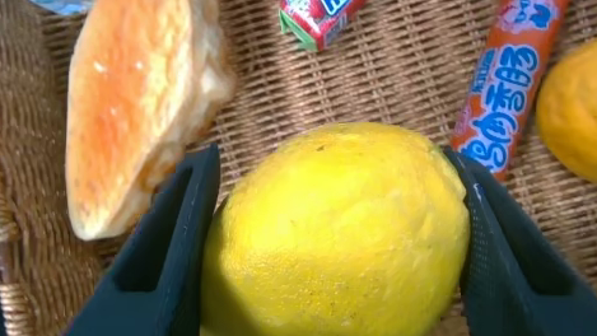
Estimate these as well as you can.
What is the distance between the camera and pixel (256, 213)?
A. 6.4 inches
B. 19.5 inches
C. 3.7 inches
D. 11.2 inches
C.
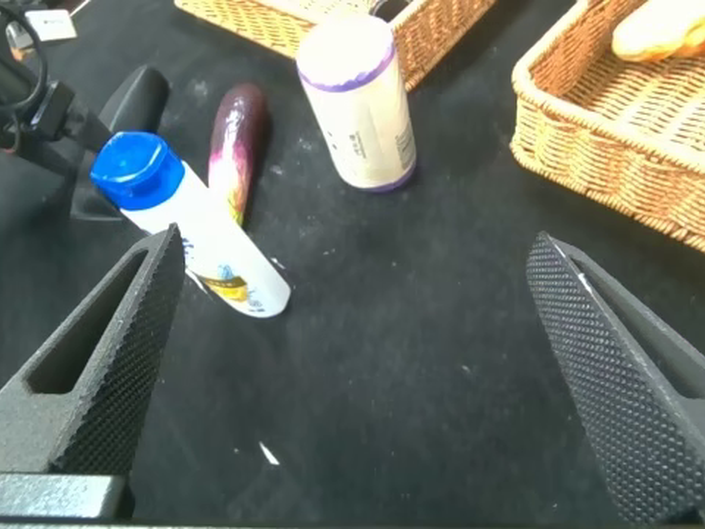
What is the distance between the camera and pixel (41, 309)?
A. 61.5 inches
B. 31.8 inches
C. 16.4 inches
C.
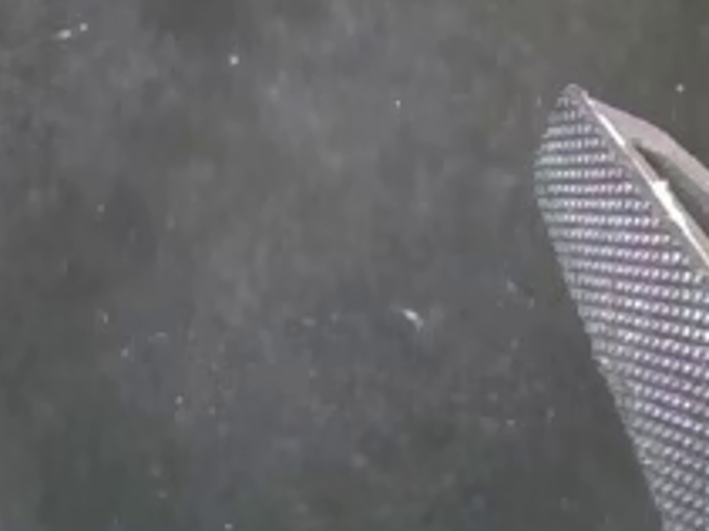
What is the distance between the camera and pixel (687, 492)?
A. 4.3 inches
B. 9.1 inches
A.
